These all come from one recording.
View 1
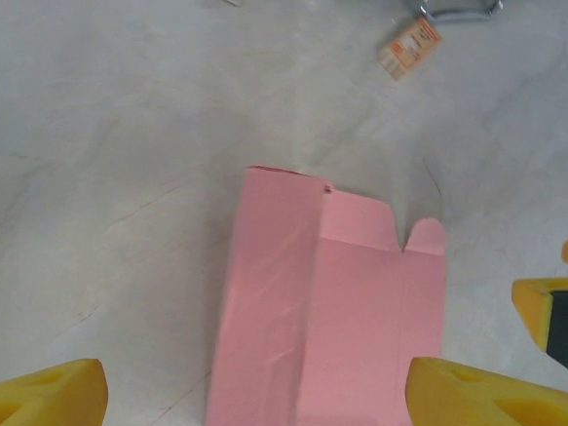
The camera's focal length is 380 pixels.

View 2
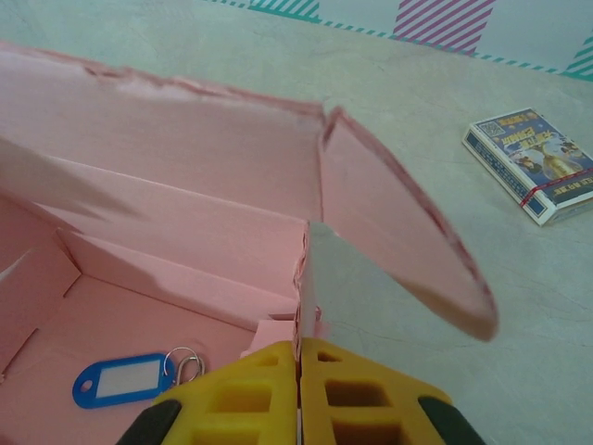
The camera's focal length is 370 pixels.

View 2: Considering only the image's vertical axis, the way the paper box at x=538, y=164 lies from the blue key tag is up.
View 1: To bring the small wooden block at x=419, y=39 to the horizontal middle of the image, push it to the left.
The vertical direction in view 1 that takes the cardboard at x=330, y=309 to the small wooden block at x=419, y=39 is up.
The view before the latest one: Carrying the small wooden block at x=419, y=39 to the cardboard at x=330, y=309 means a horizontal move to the left in the frame.
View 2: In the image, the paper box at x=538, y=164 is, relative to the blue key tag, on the right.
